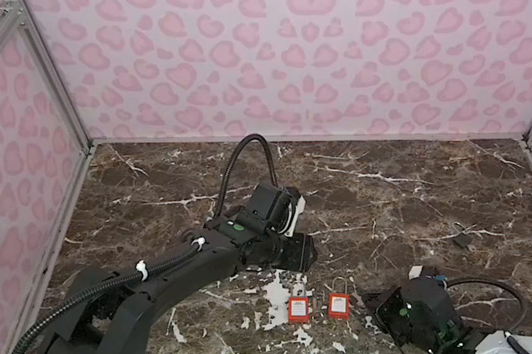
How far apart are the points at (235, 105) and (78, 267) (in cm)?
52.4
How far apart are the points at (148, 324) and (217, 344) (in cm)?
44.1
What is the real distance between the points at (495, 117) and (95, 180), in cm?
102.9
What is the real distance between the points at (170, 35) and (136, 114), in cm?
26.4
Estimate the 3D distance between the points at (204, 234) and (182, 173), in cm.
55.3
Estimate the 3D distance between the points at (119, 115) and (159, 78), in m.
0.172
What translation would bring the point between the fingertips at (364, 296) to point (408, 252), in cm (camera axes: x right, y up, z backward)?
11.4, 6.8, -11.1
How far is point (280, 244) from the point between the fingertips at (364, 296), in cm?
23.4
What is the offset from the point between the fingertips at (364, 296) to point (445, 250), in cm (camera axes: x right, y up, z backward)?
19.5, 7.0, -11.6
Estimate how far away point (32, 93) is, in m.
1.046
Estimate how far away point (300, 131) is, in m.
1.254
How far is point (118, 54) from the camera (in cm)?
106.9
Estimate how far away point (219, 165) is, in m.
1.183
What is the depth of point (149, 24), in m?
1.016
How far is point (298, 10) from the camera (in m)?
1.001
